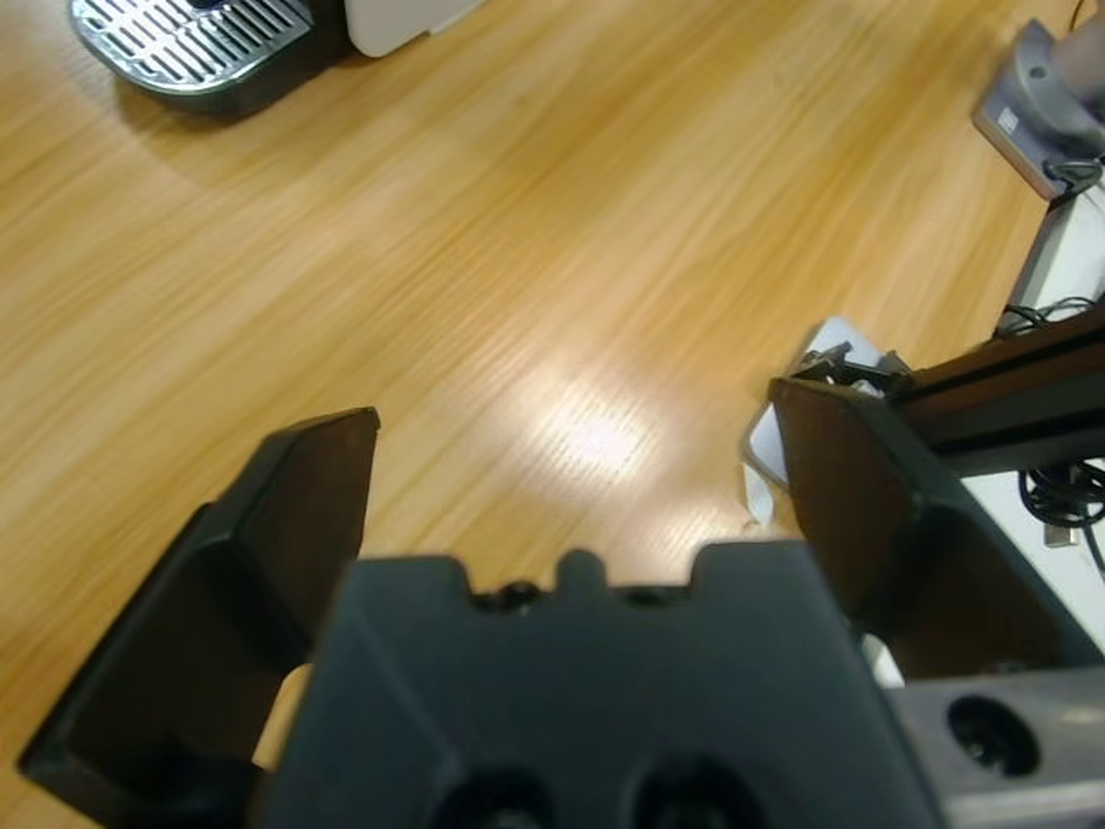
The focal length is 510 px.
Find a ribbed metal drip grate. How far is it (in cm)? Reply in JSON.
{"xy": [192, 35], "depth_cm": 21.1}
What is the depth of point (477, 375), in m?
0.24
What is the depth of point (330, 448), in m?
0.10
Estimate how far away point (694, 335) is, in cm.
28.3
